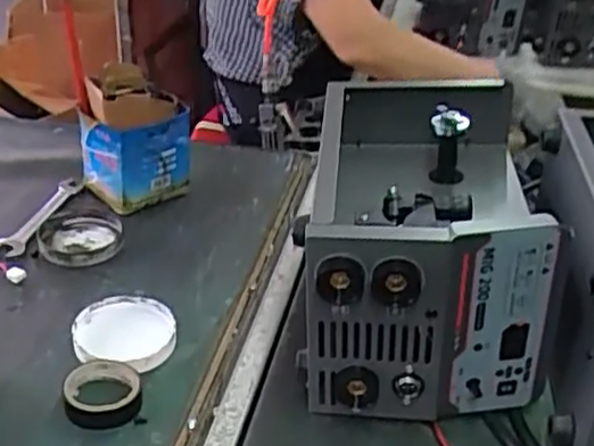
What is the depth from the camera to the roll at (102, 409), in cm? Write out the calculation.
Edge pixels: (62, 393), (142, 393)
Real size across the line of sight ~ 6.2 cm
Apparent size = 142 - 62 = 80 px
Focal length ~ 780 px
Distance from the camera = focal length * real size / apparent size = 780 * 6.2 / 80 = 60.5 cm
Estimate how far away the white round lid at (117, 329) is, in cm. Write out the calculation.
Edge pixels: (71, 334), (176, 334)
Real size across the line of sight ~ 9.0 cm
Apparent size = 176 - 71 = 105 px
Distance from the camera = focal length * real size / apparent size = 780 * 9.0 / 105 = 66.9 cm
